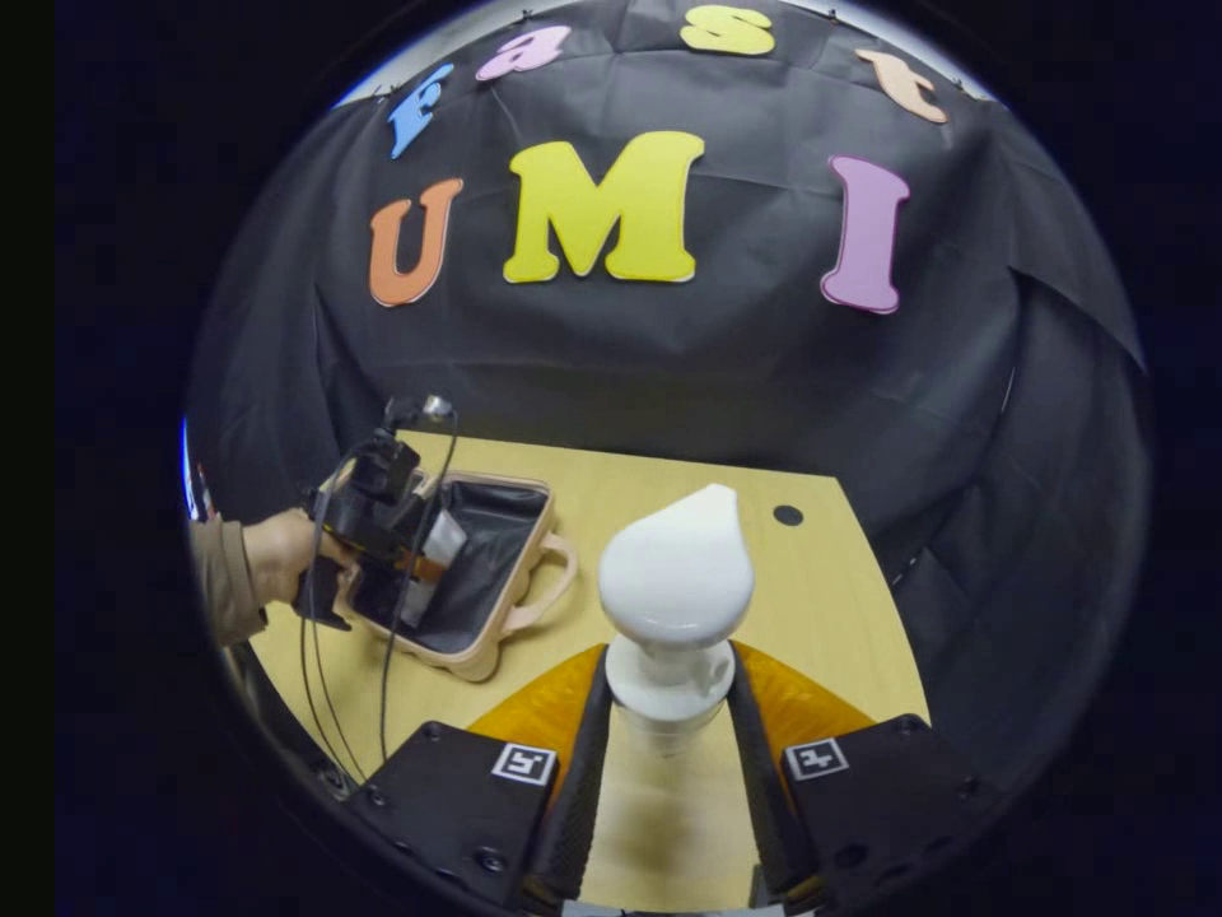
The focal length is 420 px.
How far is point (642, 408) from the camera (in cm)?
74.7
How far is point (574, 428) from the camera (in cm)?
77.9
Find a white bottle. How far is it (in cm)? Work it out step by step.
Location: (674, 564)
Opposite edges: (616, 626), (744, 614)
Span in the image = √((744 − 616)² + (626 − 614)²) = 129 px
True span ≈ 2.6 cm
Depth = focal length × true span ÷ span in the image = 420 × 2.6 ÷ 129 = 8.5 cm
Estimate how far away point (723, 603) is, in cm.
8.0
